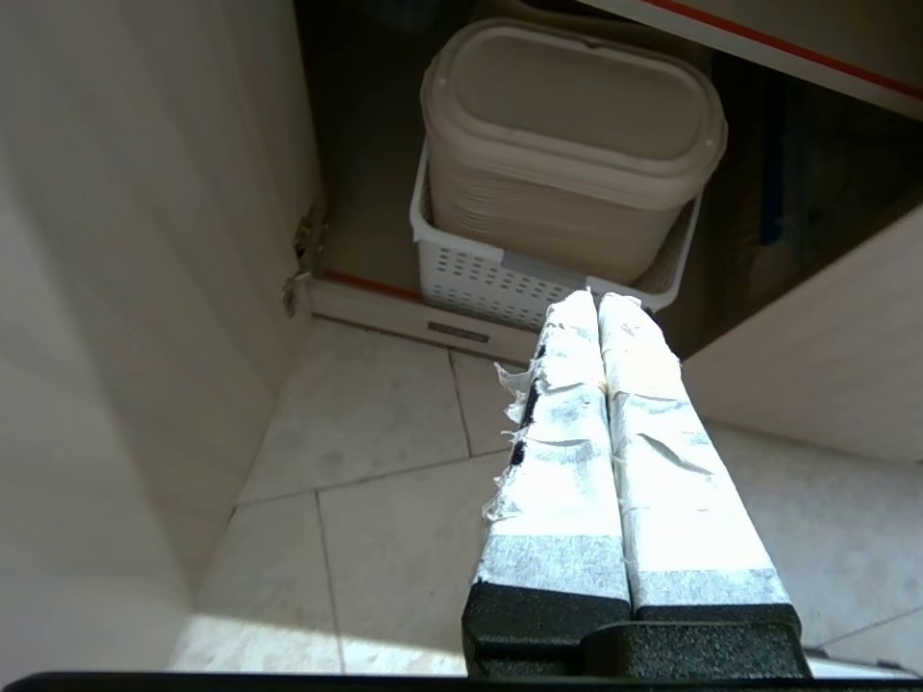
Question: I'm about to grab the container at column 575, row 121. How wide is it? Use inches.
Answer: 8.5 inches

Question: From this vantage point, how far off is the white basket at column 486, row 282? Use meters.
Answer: 0.627 meters

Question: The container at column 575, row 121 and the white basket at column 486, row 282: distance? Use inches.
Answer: 8.2 inches

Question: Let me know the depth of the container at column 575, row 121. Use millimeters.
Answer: 463 millimeters

